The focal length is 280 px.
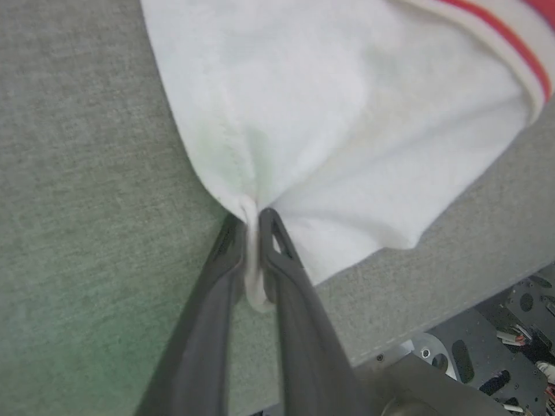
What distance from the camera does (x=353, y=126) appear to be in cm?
10.2

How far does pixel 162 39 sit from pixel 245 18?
1.01 inches

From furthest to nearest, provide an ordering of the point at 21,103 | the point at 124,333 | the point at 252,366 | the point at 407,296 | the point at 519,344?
the point at 519,344
the point at 407,296
the point at 252,366
the point at 124,333
the point at 21,103

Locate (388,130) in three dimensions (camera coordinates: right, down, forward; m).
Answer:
(0.040, -0.028, 0.106)

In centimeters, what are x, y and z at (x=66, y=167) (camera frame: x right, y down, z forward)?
(-5.7, -1.1, 7.0)

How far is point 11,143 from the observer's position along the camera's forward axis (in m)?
0.06

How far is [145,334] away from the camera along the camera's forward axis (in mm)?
86

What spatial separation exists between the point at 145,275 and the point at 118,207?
0.88 inches

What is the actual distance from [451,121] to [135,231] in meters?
0.12

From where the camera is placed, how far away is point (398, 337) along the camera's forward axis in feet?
0.45

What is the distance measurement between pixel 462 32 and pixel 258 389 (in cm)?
15.6

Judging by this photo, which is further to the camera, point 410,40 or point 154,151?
point 410,40

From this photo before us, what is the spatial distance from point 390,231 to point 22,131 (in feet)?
0.42

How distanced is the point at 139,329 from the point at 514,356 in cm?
52.2

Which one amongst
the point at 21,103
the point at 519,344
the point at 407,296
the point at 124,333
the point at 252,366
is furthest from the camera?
the point at 519,344

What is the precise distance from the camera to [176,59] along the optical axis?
0.249 feet

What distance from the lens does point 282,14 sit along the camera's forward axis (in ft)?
0.28

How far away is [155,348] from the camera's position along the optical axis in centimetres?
8.9

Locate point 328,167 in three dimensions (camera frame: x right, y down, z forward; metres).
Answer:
(0.018, -0.014, 0.102)

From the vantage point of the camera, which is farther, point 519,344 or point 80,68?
point 519,344

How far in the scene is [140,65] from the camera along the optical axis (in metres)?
0.07

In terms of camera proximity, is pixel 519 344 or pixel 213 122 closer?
pixel 213 122

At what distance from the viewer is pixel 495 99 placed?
0.388 feet
